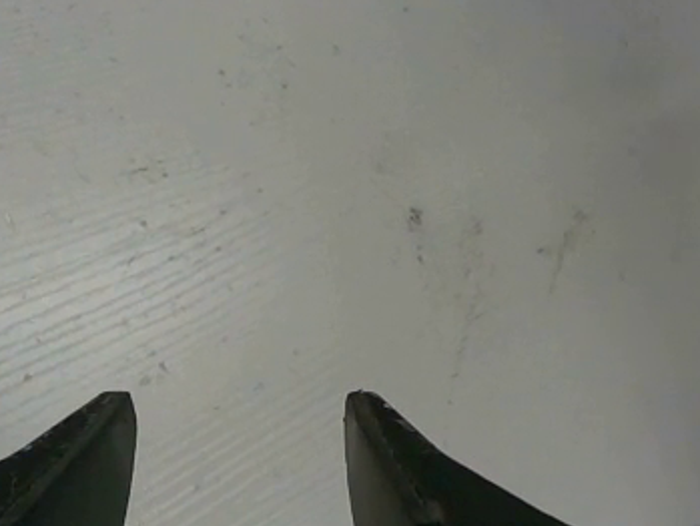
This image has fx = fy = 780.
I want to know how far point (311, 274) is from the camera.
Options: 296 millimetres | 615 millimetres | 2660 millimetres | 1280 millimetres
296 millimetres
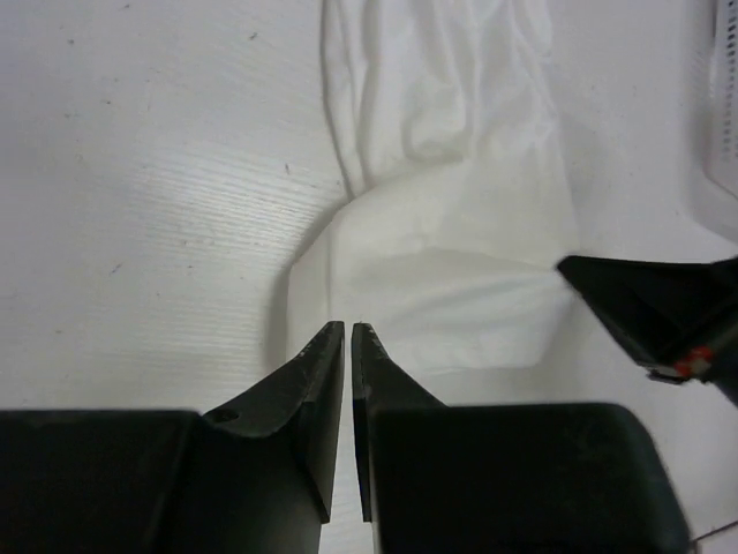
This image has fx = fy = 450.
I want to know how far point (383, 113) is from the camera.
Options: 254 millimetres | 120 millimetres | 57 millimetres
254 millimetres
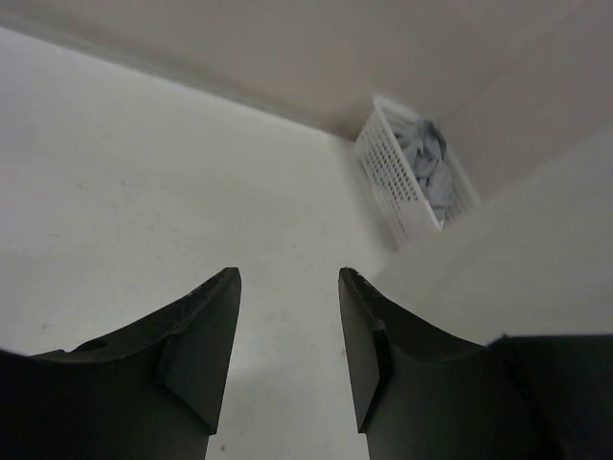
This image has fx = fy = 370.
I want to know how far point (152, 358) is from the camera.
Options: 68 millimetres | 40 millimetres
68 millimetres
